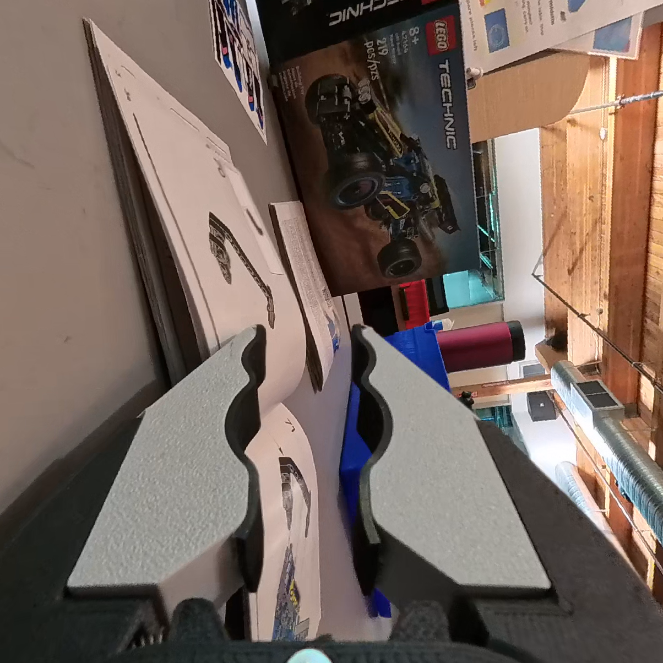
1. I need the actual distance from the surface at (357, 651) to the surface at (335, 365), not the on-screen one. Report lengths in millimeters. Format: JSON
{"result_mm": 373}
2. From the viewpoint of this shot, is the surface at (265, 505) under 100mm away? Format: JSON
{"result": false}
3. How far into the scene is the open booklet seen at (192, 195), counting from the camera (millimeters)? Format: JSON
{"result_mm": 161}
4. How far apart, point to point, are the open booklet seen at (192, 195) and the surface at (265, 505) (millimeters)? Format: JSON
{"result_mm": 117}
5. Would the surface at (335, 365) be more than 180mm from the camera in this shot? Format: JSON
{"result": true}
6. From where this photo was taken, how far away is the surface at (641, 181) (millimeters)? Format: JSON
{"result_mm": 5119}
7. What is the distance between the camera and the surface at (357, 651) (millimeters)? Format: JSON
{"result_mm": 49}
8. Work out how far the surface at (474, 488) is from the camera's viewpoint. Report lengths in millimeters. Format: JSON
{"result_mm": 77}
